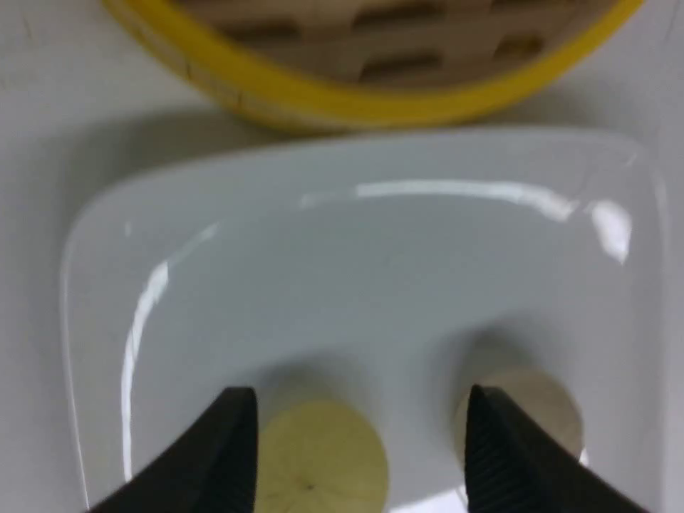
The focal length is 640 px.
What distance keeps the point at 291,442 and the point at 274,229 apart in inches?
3.12

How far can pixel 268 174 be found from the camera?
0.777 feet

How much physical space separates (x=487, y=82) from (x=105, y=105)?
0.134m

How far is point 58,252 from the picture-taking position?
23.6 cm

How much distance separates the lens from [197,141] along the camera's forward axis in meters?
0.241

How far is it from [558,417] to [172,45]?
0.603 feet

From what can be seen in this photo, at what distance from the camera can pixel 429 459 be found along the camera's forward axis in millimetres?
273

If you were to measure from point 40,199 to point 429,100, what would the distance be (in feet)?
0.467

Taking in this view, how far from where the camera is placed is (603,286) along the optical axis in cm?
27.7

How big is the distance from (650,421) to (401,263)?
144 millimetres

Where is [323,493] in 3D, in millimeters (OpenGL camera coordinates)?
(-7, -83, -224)

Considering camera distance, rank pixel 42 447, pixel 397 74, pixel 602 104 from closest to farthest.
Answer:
pixel 397 74 → pixel 42 447 → pixel 602 104

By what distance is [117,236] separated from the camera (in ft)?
0.757

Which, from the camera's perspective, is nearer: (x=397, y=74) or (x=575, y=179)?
(x=397, y=74)

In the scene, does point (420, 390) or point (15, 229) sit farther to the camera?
point (420, 390)

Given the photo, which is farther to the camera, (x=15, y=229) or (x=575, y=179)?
(x=575, y=179)

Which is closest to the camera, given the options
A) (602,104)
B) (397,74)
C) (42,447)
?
(397,74)

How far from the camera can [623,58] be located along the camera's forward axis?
0.273 meters

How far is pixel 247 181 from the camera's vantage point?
9.28 inches

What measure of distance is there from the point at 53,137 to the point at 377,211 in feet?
0.398

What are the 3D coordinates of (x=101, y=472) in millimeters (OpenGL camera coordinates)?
(-92, -82, -245)

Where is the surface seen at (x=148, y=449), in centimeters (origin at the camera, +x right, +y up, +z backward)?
(-7.4, -7.4, -24.7)

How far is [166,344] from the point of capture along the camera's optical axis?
24.3 cm
